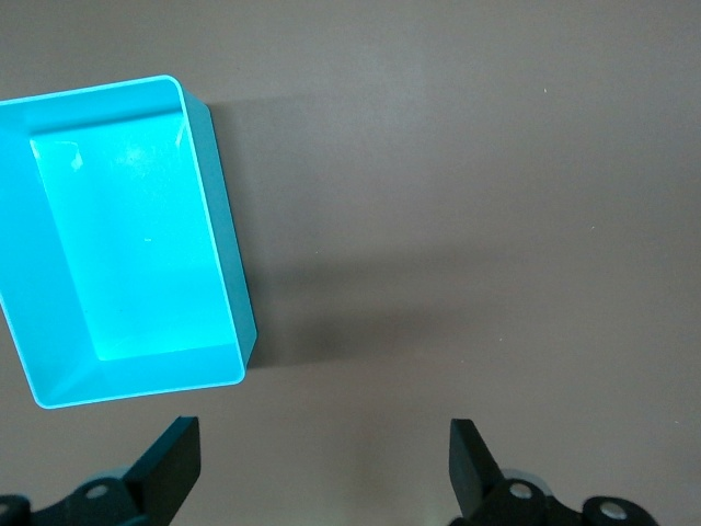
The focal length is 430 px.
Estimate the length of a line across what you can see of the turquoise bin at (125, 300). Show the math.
Real span ≈ 31.9 cm
Edge pixels: (91, 88), (140, 395)
Span in pixels = √((140 - 91)² + (395 - 88)²) = 311 px
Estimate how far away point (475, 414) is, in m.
0.584
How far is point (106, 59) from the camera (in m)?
0.482
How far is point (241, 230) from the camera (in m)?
0.527
